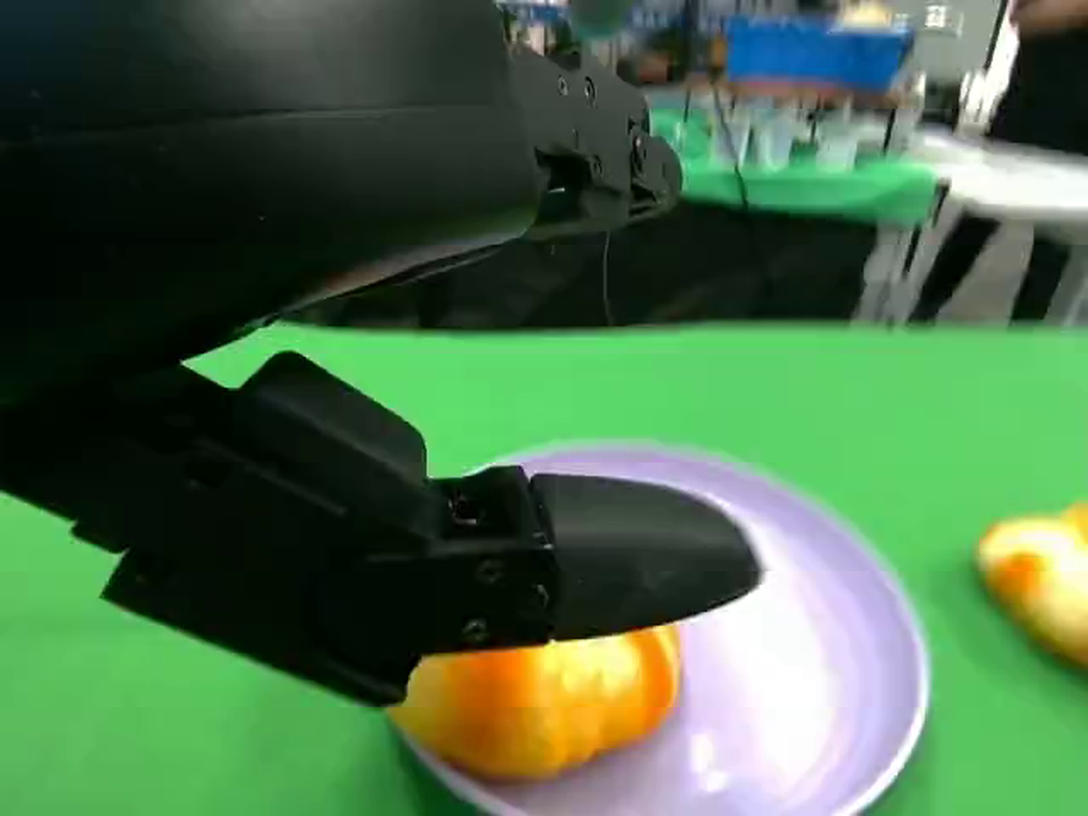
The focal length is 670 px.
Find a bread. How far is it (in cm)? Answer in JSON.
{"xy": [519, 713], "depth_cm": 18.0}
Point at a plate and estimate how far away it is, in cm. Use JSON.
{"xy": [799, 714], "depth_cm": 22.4}
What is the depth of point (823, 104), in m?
0.94
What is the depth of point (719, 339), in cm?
54.5
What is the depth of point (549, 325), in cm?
91.4
